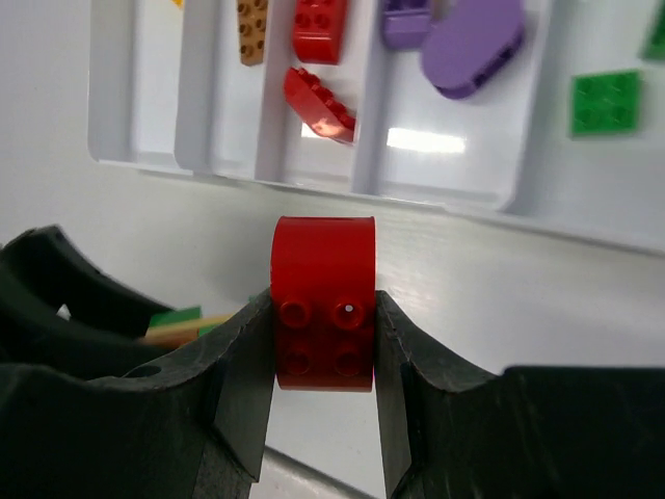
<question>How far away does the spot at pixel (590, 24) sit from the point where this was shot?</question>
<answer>23.6 cm.</answer>
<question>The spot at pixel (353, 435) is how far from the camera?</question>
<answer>33.6 cm.</answer>
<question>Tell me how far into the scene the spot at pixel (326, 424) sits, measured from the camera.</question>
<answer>34.7 cm.</answer>
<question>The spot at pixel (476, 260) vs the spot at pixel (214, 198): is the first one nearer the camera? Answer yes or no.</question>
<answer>Yes.</answer>
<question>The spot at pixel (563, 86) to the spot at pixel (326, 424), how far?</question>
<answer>30.6 cm.</answer>
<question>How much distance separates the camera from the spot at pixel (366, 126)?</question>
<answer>27.7 cm.</answer>
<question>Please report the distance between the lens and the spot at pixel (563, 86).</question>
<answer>24.5 cm.</answer>
